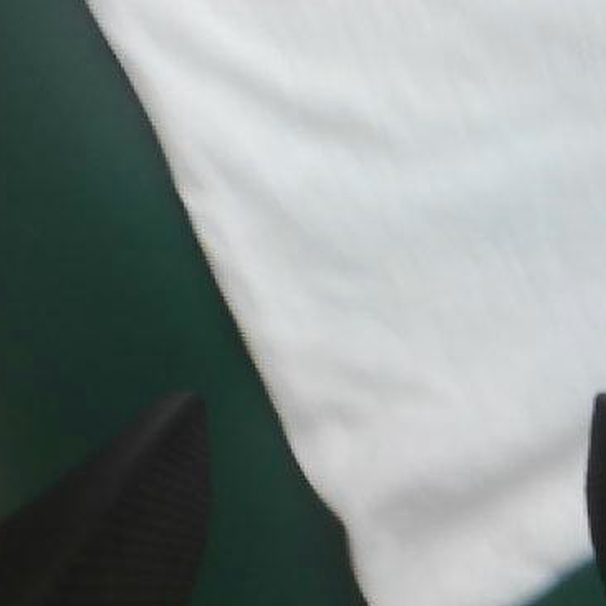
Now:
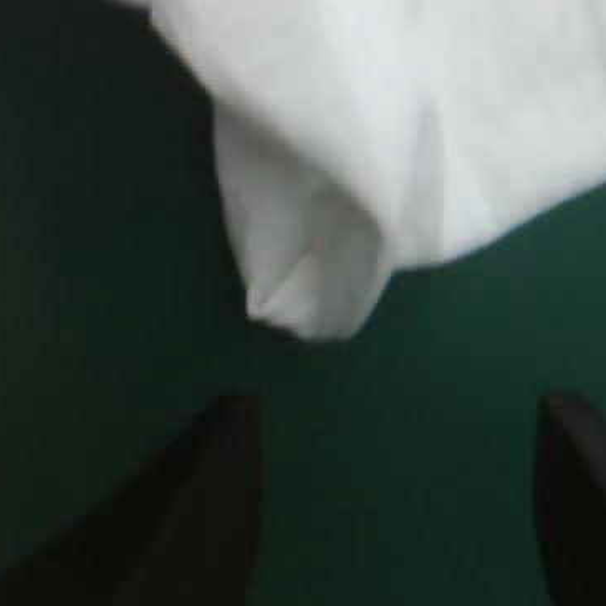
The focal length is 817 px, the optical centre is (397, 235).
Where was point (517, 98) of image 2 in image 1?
[360, 61]
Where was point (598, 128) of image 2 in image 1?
[422, 85]
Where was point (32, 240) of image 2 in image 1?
[23, 157]
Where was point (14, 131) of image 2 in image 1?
[15, 80]
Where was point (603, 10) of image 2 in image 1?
[414, 4]
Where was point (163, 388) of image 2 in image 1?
[113, 275]
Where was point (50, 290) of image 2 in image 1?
[34, 194]
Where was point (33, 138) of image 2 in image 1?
[28, 84]
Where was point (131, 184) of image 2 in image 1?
[93, 119]
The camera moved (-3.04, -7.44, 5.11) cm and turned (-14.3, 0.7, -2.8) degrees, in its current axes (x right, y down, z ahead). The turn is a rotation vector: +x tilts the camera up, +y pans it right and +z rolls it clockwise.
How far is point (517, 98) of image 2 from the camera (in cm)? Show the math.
Match in image 1: (360, 61)
Lens distortion: small
With the camera's turn undone = (360, 61) rotated by (14.3, -0.7, 2.8) degrees = (361, -171)
Parallax in y = -171 - 98 = -269 px
Pixels from centre = -171 - 235 = -406 px
Depth = (focal length * move down - pixels from centre * move ahead) / parallax = (817 * (-7.44) - (-406) * 5.11) / (-269) = (-6078.48 - (-2074.66)) / (-269) = -4003.82 / (-269) = 14.9 cm
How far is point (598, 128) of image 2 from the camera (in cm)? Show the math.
Match in image 1: (422, 85)
Lens distortion: small
With the camera's turn undone = (422, 85) rotated by (14.3, -0.7, 2.8) degrees = (427, -139)
Parallax in y = -139 - 128 = -267 px
Pixels from centre = -139 - 235 = -374 px
Depth = (focal length * move down - pixels from centre * move ahead) / parallax = (817 * (-7.44) - (-374) * 5.11) / (-267) = (-6078.48 - (-1911.14)) / (-267) = -4167.34 / (-267) = 15.6 cm
